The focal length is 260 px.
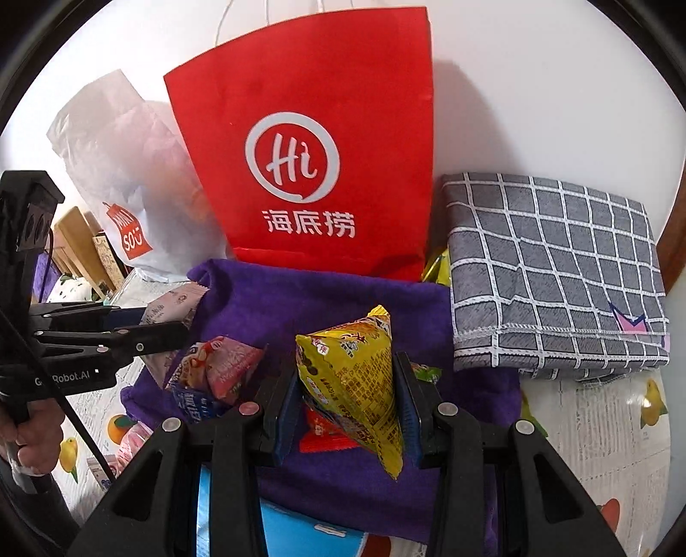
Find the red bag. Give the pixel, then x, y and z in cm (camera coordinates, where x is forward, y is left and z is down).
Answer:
(317, 150), at (17.8, 2.4, -10.7)

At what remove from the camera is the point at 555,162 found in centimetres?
22.0

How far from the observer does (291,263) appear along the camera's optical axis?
28.3 cm

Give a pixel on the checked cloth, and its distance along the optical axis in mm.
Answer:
(557, 274), 200 mm

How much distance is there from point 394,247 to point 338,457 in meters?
0.186

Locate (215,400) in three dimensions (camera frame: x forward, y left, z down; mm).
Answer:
(166, 98, 80)

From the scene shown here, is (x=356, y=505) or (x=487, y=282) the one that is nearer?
(x=356, y=505)

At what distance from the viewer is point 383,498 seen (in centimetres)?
14.9

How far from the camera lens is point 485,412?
160mm

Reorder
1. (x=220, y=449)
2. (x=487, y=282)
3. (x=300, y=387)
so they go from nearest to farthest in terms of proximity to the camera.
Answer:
(x=220, y=449) < (x=300, y=387) < (x=487, y=282)

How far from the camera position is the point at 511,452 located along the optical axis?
0.056 metres

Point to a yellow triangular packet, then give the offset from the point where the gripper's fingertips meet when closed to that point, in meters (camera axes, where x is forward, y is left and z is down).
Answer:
(355, 377), offset (-0.039, -0.001, -0.006)

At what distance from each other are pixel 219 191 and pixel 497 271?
27.4 centimetres

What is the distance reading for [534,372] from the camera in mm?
184

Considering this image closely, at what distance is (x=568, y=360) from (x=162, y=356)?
29.7cm

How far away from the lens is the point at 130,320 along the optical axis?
14.4cm

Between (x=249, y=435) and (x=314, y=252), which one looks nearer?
(x=249, y=435)

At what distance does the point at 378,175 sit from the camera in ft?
0.608

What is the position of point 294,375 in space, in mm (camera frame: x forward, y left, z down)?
(97, 21, 32)

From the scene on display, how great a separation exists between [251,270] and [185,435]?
24.4 centimetres
